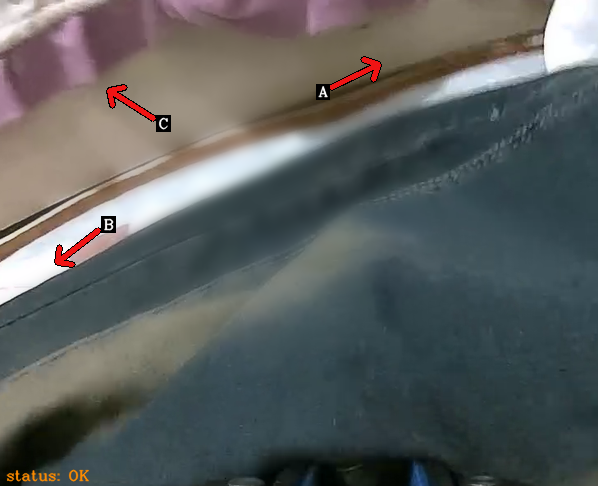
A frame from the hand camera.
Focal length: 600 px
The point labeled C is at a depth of 36.7cm.
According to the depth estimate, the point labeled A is 37.9cm from the camera.
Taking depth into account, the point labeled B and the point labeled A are 23.5cm apart.
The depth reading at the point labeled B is 36.0cm.
